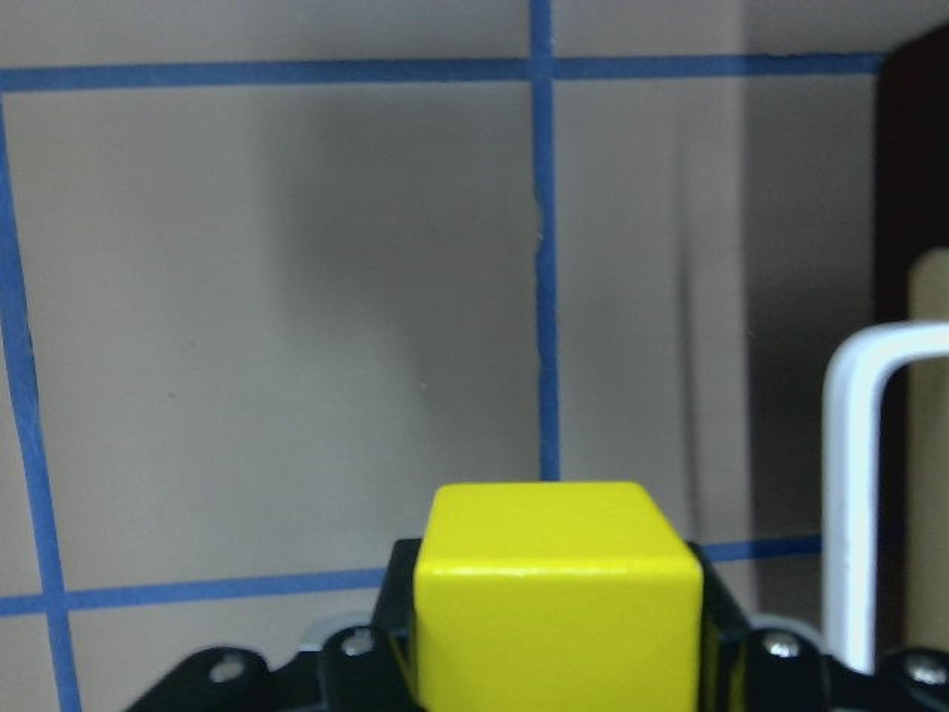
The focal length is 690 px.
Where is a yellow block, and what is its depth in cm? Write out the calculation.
Position in the image: (558, 589)
Edge pixels: (415, 597), (700, 597)
Size in the image = 700 - 415 = 285 px
Actual size ~ 5.0 cm
Depth = focal length * actual size / size in the image = 690 * 5.0 / 285 = 12.1 cm
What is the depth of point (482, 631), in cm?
11.9
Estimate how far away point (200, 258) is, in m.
0.310
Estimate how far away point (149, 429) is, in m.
0.318
